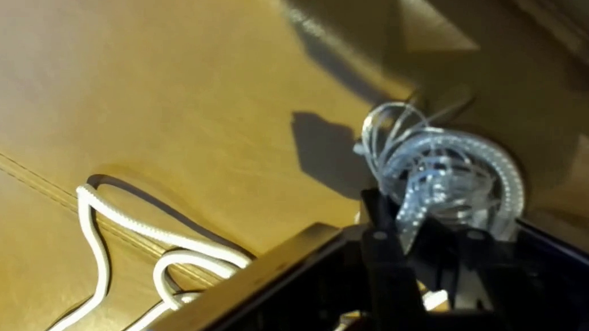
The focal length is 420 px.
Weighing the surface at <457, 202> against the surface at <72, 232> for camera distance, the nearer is the surface at <457, 202>.
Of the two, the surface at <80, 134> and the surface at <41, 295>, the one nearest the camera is the surface at <80, 134>.
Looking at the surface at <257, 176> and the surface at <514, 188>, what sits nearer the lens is the surface at <514, 188>.
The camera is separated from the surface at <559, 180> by 6.0 inches.
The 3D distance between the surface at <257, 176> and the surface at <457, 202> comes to 3.4 inches.
